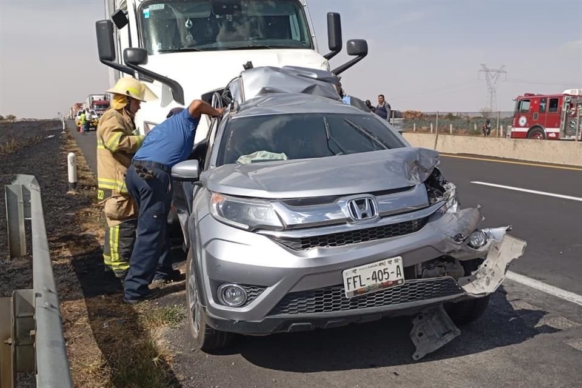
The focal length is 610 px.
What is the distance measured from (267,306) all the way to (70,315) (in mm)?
2271

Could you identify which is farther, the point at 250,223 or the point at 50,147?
the point at 50,147

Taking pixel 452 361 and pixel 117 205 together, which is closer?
pixel 452 361

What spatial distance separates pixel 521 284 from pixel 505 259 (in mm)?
1672

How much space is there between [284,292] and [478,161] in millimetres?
15386

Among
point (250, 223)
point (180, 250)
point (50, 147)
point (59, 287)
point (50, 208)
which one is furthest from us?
point (50, 147)

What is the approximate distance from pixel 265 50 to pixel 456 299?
16.7 ft

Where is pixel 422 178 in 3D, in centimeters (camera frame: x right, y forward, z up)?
(84, 391, 10)

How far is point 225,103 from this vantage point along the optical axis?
6750 millimetres

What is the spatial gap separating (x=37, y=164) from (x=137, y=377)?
16.8 meters

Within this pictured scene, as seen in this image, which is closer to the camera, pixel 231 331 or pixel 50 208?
pixel 231 331

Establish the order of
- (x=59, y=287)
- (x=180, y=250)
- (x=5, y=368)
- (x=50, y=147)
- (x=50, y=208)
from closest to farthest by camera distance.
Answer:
(x=5, y=368) < (x=59, y=287) < (x=180, y=250) < (x=50, y=208) < (x=50, y=147)

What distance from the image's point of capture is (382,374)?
370 cm

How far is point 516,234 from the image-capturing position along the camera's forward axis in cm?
728

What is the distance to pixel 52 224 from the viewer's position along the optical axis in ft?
29.1

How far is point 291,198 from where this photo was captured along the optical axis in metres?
3.52

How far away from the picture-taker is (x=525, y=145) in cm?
1847

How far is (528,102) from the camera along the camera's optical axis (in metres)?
29.5

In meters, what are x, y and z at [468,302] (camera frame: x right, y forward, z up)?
(1.21, 4.17, -0.74)

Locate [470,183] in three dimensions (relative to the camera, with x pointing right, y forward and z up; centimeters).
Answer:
(357, 1222, 20)

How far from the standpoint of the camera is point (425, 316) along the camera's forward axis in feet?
13.4

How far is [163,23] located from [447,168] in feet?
31.6

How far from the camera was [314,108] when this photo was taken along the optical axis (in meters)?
5.10
